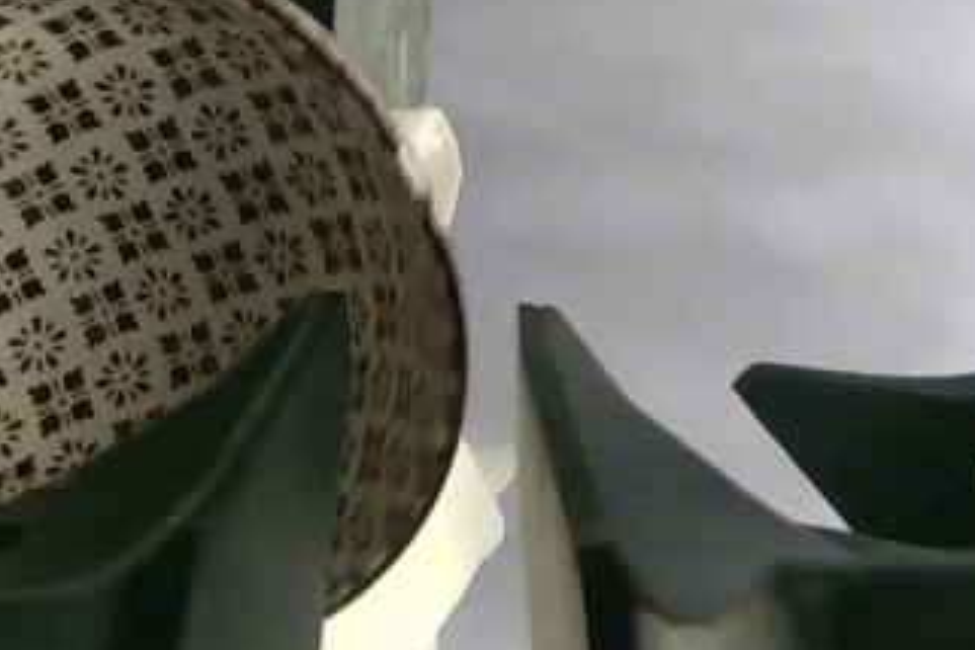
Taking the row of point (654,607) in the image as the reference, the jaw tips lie above it.
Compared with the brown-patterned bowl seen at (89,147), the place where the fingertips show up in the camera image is lower.
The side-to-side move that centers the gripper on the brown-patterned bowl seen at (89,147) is 5 centimeters left.
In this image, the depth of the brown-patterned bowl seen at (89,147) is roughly 18 centimeters.
